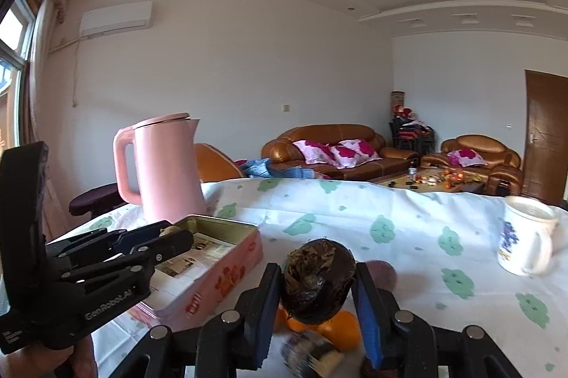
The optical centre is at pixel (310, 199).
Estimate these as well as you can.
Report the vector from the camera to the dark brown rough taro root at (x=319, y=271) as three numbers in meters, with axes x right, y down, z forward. (0.002, 0.027, 0.102)
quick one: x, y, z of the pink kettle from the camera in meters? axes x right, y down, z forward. (-0.275, -0.021, 0.411)
